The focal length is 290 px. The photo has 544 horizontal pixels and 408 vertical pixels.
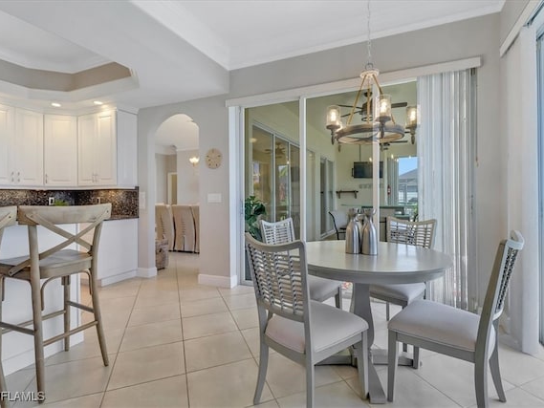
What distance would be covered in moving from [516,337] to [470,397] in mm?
907

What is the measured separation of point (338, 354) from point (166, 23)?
3.17 meters

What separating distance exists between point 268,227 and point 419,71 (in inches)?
82.5

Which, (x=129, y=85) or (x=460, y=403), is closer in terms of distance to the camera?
(x=460, y=403)

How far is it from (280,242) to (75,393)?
171 centimetres

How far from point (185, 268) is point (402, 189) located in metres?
3.58

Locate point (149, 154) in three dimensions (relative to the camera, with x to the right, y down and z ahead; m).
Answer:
(-1.81, -0.74, 4.48)

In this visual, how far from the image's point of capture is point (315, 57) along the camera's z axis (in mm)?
3305

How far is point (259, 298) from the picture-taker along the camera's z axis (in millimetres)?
1622

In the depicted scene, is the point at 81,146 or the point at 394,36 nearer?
the point at 394,36

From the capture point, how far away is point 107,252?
13.3 feet

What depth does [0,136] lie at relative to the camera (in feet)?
12.8

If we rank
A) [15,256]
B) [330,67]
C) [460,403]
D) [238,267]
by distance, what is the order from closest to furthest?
[460,403], [15,256], [330,67], [238,267]

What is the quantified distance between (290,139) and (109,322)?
9.65 ft

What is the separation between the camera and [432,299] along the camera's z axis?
279cm

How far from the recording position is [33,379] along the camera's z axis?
6.35ft

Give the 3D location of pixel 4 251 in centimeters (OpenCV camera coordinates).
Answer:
(-173, 31, 199)

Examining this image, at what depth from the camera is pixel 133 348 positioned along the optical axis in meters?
2.31

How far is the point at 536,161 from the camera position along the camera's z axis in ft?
6.67

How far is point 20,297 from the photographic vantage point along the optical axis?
2089 millimetres

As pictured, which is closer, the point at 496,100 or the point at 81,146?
the point at 496,100

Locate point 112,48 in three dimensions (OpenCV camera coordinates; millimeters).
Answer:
(-1416, -1391, 2696)

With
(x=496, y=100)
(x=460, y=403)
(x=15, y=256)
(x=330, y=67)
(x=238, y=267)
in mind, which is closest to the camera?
(x=460, y=403)
